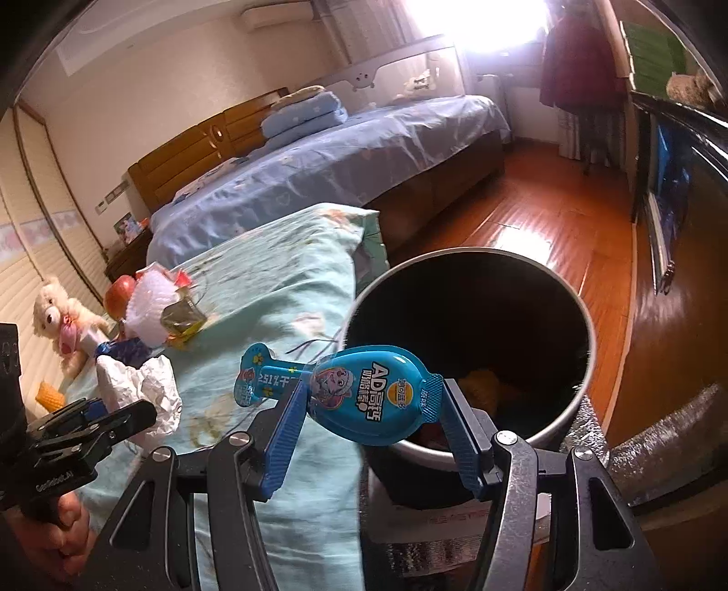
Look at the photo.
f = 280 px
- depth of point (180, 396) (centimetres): 20
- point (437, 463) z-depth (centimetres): 14
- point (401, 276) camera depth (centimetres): 27
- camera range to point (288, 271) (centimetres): 29
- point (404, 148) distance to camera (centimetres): 85
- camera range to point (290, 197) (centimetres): 67
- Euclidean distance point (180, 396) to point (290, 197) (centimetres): 59
